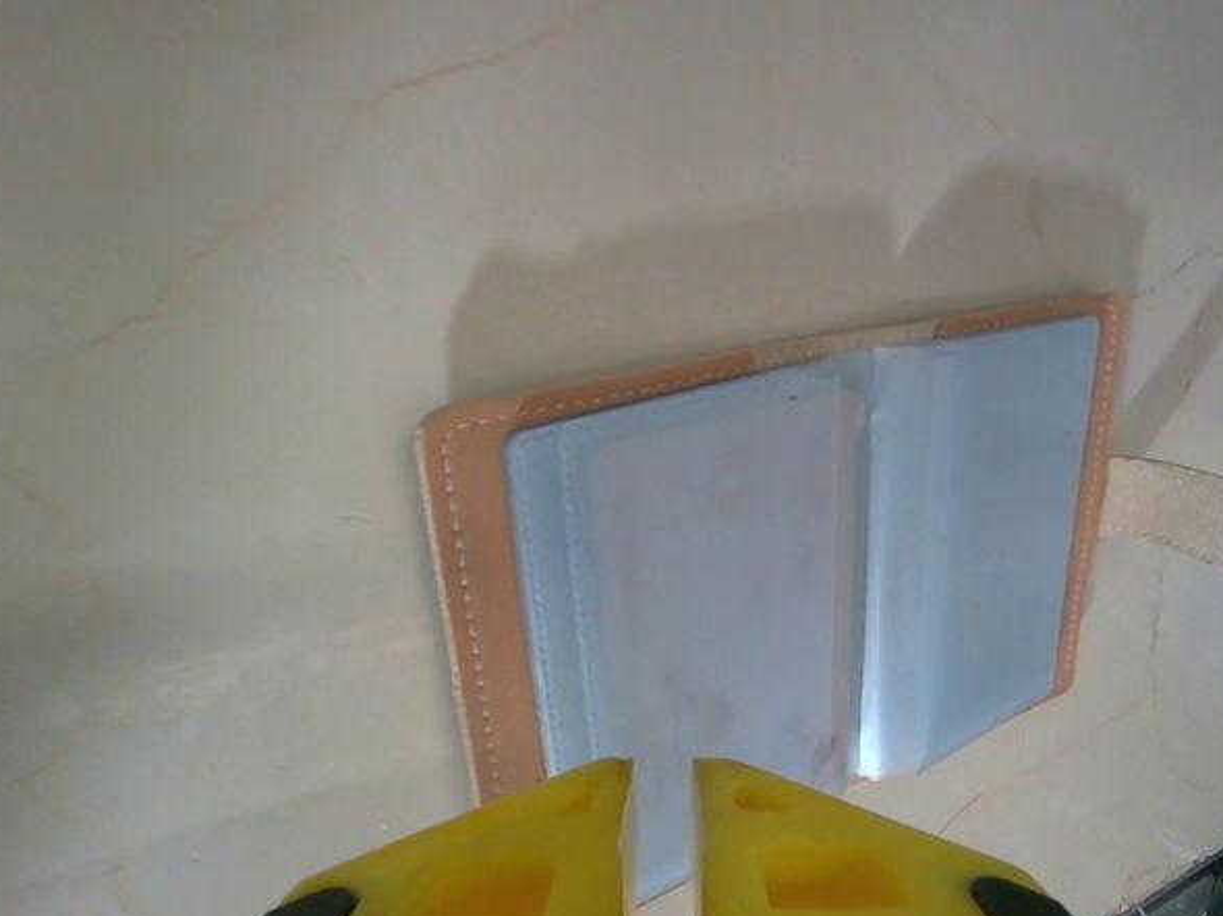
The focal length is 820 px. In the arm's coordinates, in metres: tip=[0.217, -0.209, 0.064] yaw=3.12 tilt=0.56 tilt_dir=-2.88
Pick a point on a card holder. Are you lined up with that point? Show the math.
Card holder: pixel (799, 560)
Going straight down, the gripper lands at: (525, 655)
Error right in the picture ≈ 0.052 m
Error up in the picture ≈ 0.006 m
Picture right, in the arm's axes = (cos(yaw), sin(yaw)) = (cos(3.12), sin(3.12)) = (-1.000, 0.022)
Picture up, in the arm's axes = (-sin(yaw), cos(yaw)) = (-0.022, -1.000)
Move = error right × picture right + error up × picture up = 0.052 × (-1.000, 0.022) + 0.006 × (-0.022, -1.000) = (-0.052, -0.005) m
New position = tip + move = (0.217, -0.209) + (-0.052, -0.005) = (0.165, -0.214) m
Length of the move = √((-0.052)² + (-0.005)²) = 0.052 m
Lined up (within 0.02 m)? 0.052 ≥ 0.02, so no
